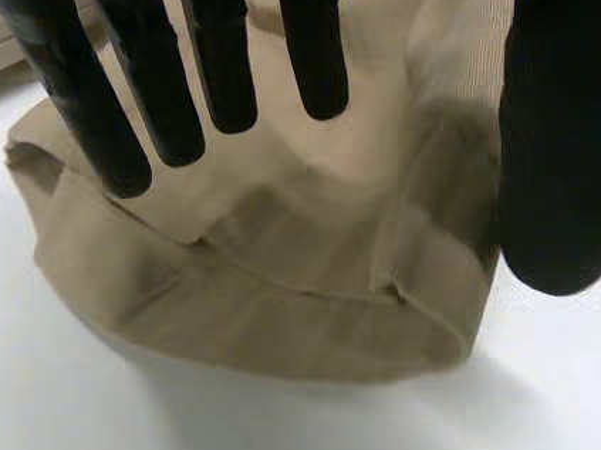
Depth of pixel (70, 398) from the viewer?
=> 20.0 centimeters
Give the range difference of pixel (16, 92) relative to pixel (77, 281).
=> 8.4 centimeters
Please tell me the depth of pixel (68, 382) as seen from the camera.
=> 20.4 centimeters
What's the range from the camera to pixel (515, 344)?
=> 19.4 centimeters
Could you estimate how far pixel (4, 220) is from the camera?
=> 25.0 centimeters
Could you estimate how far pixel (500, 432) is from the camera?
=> 17.8 centimeters
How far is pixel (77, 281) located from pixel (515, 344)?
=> 16.7 centimeters
